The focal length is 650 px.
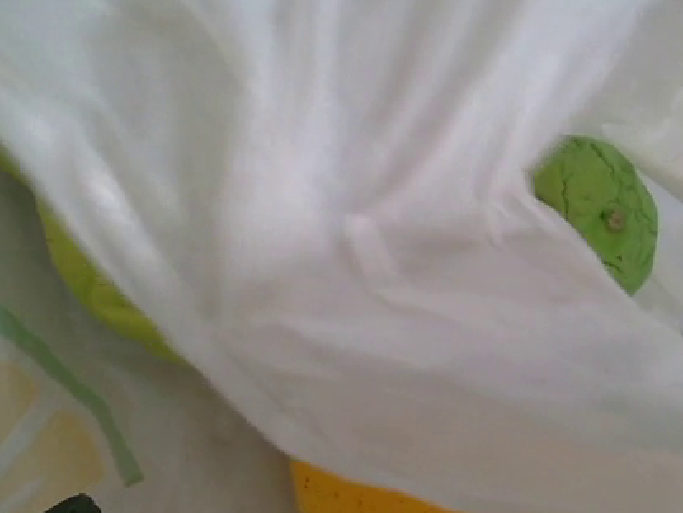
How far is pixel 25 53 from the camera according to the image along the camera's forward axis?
0.537 ft

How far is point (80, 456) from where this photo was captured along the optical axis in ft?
0.498

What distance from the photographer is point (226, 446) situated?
17.1 centimetres

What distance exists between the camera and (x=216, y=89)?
170 mm

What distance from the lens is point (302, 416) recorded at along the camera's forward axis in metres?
0.152

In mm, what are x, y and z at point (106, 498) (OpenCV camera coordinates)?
(-55, 57, 151)

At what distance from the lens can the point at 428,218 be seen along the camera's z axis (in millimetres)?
182

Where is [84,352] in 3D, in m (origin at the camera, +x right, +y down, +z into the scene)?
(-0.063, 0.024, 0.162)

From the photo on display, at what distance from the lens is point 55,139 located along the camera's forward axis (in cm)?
15.8

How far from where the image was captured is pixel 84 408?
0.157m

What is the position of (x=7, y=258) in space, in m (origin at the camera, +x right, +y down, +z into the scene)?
(-0.080, 0.001, 0.161)

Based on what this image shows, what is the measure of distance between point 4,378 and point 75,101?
6.8cm

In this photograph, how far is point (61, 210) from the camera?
15.2 cm
